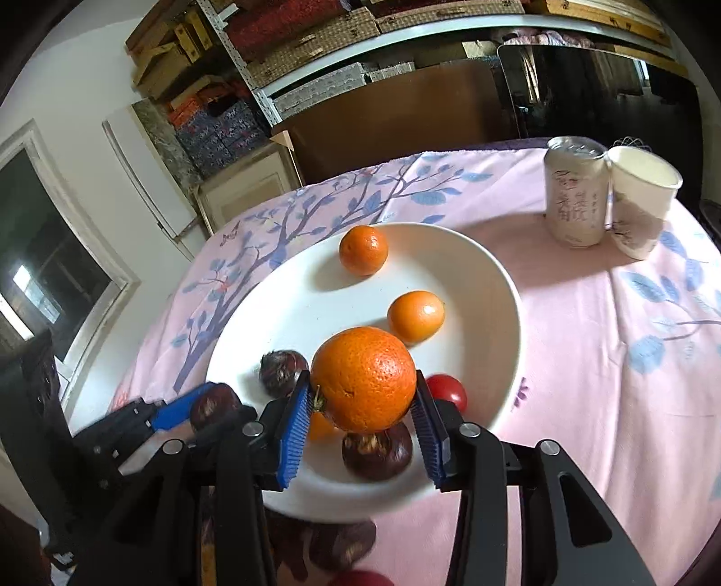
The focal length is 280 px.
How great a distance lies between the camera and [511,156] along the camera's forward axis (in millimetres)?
325

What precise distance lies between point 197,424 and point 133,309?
1258 millimetres

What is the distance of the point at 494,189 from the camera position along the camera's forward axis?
0.293m

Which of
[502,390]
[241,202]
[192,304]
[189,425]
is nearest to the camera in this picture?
[502,390]

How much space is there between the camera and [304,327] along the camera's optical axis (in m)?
0.256

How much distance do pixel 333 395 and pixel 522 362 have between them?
0.329ft

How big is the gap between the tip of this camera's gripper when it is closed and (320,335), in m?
0.118

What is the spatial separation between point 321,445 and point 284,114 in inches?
48.20

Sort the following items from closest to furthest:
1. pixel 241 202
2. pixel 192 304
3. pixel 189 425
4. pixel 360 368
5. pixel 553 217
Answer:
pixel 360 368 < pixel 553 217 < pixel 189 425 < pixel 192 304 < pixel 241 202

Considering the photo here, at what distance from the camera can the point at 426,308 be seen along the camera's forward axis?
179mm

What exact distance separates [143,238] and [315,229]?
1200 millimetres

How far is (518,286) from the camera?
7.81 inches

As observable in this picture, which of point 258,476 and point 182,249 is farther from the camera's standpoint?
point 182,249

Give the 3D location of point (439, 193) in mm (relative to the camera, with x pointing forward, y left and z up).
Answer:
(325, -98, 146)

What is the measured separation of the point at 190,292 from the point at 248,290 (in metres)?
0.177

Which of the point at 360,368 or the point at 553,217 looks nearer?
the point at 360,368

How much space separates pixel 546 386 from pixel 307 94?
3.932ft

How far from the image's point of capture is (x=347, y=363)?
9.9 centimetres

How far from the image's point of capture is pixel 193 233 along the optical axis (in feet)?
4.189

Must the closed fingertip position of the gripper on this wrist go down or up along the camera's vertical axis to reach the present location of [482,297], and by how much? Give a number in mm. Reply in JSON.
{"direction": "up", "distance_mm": 44}

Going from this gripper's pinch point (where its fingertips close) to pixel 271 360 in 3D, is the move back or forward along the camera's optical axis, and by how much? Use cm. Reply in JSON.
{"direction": "forward", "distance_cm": 6.9}

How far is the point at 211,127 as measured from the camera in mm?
1030

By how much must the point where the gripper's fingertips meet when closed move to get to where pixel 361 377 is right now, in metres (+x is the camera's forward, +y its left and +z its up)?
(-0.032, 0.002, 0.011)

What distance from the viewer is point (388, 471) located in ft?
0.420

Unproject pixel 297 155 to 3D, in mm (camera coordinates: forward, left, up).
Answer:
(1017, 271, 633)

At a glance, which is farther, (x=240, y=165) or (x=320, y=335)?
(x=240, y=165)

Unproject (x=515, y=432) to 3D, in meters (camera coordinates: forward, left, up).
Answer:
(0.135, -0.091, -0.074)
